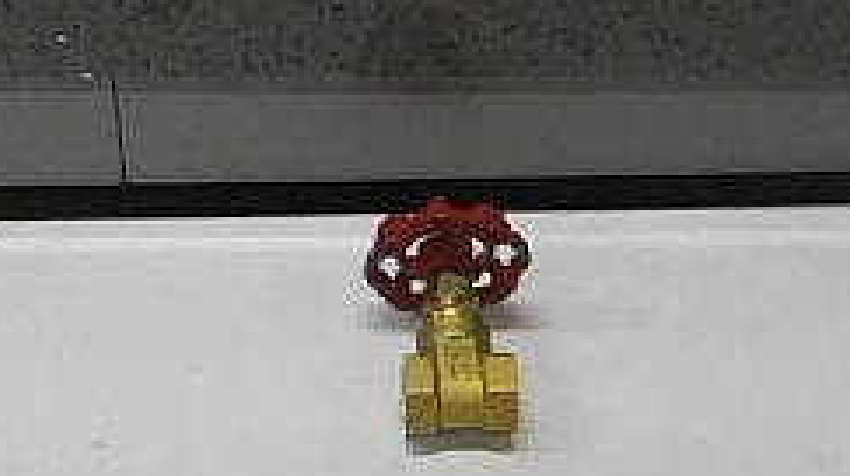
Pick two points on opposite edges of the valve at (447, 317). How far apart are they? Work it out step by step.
True size ≈ 7.3 cm
Endpoints: (447, 201), (447, 432)
Apparent size = 432 − 201 = 231 px
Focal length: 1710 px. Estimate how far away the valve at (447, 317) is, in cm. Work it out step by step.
Depth = focal length × true size / apparent size = 1710 × 7.3 / 231 = 54.0 cm
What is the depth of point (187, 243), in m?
0.586
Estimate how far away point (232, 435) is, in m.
0.511
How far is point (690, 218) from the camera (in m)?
0.609
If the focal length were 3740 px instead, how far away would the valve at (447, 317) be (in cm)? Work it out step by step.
Depth = focal length × true size / apparent size = 3740 × 7.3 / 231 = 118.2 cm
